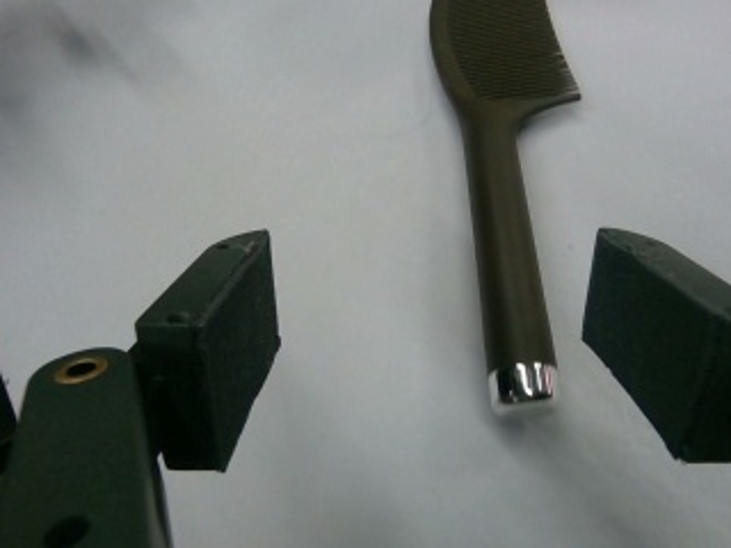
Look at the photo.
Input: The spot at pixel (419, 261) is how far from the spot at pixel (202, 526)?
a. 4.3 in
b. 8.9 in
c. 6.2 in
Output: a.
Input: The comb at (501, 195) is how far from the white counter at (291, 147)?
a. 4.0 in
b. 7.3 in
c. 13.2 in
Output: a.
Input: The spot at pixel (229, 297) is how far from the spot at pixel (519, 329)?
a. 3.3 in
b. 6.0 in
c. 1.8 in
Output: a.
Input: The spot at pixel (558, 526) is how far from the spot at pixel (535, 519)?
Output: 0.2 in
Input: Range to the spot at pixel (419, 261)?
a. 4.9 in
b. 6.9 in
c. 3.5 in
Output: b.
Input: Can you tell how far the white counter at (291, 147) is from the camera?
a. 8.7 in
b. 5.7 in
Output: a.
